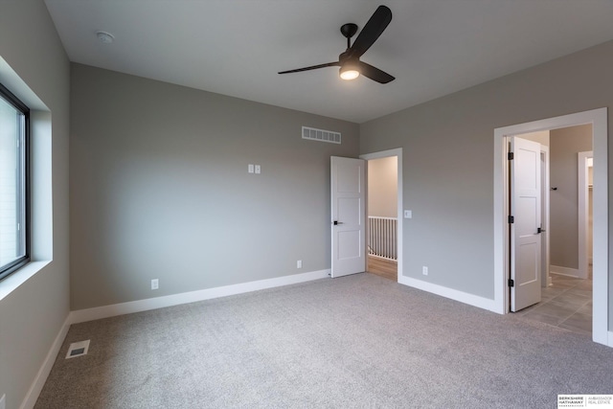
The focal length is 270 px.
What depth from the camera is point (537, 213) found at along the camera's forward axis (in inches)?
144

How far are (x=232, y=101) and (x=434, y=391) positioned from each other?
396 centimetres

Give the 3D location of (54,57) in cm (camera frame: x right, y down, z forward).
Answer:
(-217, -126, 233)

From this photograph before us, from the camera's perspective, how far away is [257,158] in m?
4.11

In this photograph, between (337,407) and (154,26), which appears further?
(154,26)

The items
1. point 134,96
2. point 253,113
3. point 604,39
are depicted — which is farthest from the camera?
point 253,113

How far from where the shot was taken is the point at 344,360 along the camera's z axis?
7.44ft

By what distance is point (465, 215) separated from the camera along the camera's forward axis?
364 centimetres

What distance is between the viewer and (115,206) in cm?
315

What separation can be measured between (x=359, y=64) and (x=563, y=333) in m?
3.31

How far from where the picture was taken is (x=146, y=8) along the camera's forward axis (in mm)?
2111

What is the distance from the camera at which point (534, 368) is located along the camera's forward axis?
7.09 ft

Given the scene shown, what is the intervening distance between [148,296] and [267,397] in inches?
88.1

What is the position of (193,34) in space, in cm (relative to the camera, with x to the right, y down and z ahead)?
(-102, -153, 246)

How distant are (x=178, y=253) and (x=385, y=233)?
4632 mm

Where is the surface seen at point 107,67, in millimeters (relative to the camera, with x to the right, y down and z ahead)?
(-2246, -1548, 3068)

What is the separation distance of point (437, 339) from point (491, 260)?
4.65 feet

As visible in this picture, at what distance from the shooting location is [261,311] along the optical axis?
10.8ft

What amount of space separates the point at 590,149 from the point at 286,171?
509 cm

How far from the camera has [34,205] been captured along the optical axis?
2176 millimetres

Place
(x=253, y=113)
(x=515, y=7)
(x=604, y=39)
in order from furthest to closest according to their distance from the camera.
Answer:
(x=253, y=113) → (x=604, y=39) → (x=515, y=7)

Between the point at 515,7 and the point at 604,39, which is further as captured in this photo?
the point at 604,39
